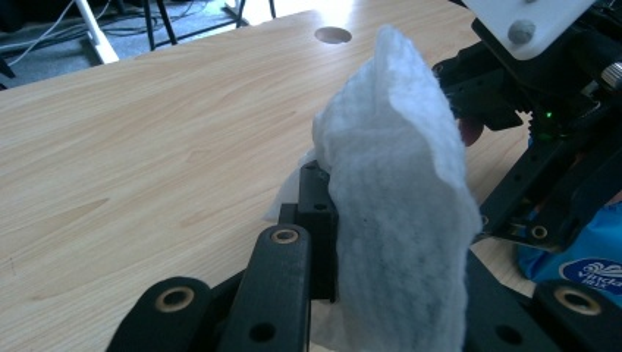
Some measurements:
I need to know which of the spot at 97,239 and the white tissue at 399,198 is farther from the camera.
Answer: spot at 97,239
Compared to the spot at 260,122, how much farther from the lens is the spot at 399,25 (mm)? A rough figure will do. Leave out the unit.
Answer: 153
Which is closer to where the photo was taken from, the spot at 449,25 or the spot at 558,154?
Answer: spot at 558,154
How far is the spot at 583,175 from where the picture was taken (mm)? A rough figure will do. Leave out the unit.
Answer: 117
Report the depth value at the spot at 46,131. (in mm) A rough figure will do. Leave out the unit.
Answer: 281
Please estimate how far the spot at 583,175 lies from the white tissue at 399,198. (in mm) A rough figure will do. Leave out the unit.
Answer: 99
